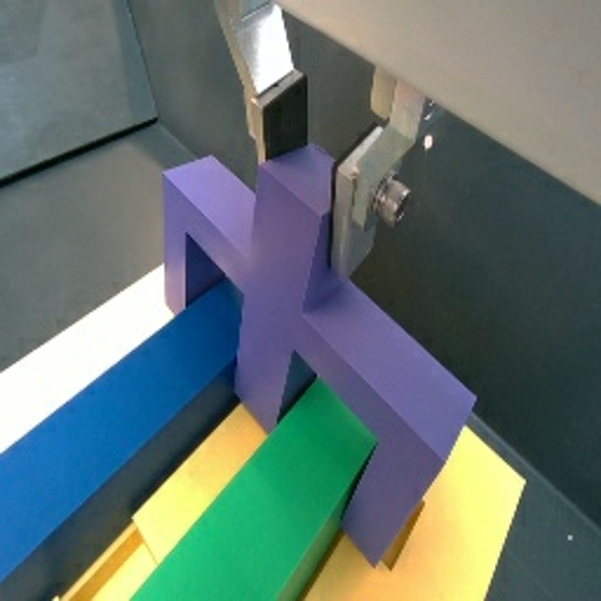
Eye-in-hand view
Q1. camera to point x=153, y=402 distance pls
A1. approximately 16.5 cm

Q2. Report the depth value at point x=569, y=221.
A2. approximately 21.7 cm

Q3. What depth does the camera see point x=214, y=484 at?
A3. approximately 17.4 cm

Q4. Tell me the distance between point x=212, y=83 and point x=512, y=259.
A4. approximately 30.8 cm

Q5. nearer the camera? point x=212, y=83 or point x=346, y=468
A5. point x=346, y=468

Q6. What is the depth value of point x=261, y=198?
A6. approximately 14.3 cm

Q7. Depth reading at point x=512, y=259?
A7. approximately 24.1 cm

